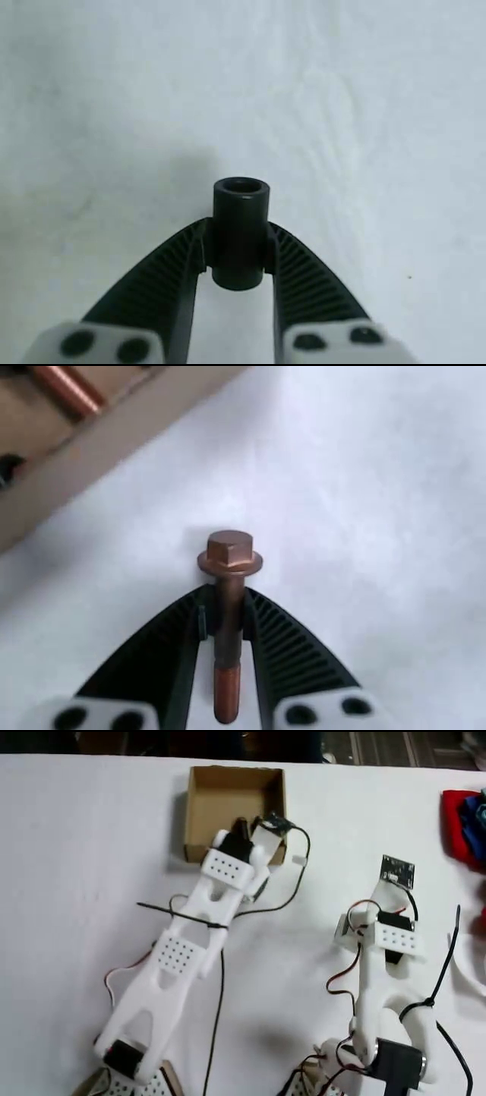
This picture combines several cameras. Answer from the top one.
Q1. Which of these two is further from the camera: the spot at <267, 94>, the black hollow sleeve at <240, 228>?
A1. It's the spot at <267, 94>.

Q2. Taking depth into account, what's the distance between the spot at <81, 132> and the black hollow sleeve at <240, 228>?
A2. The distance is about 8.4 centimetres.

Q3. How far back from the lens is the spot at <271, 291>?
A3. It's about 15.4 centimetres away.

